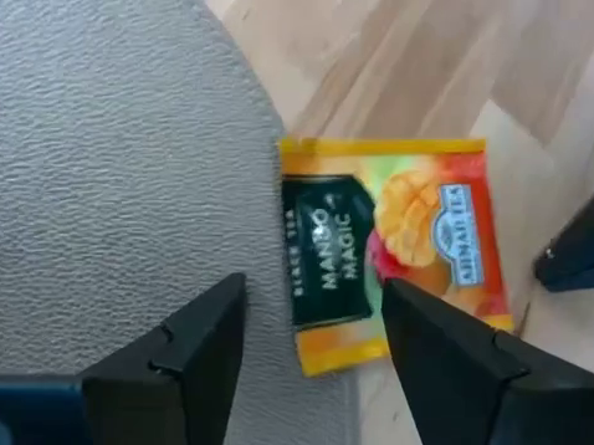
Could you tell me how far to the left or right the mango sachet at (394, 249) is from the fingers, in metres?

Right: 0.023 m.

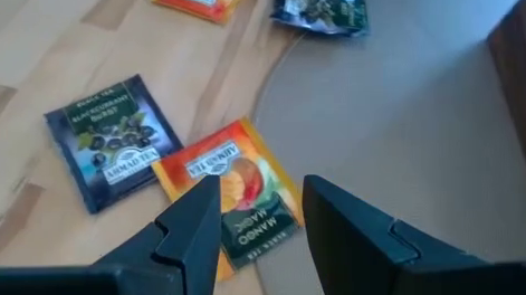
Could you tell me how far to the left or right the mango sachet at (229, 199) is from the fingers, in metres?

Left: 0.013 m.

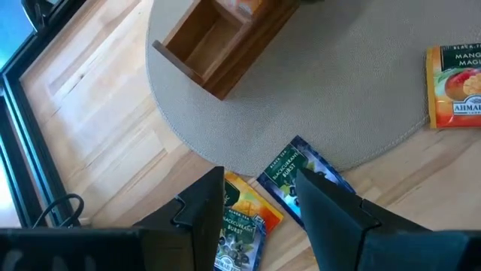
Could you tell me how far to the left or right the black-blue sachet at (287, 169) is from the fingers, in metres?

Right: 0.036 m.

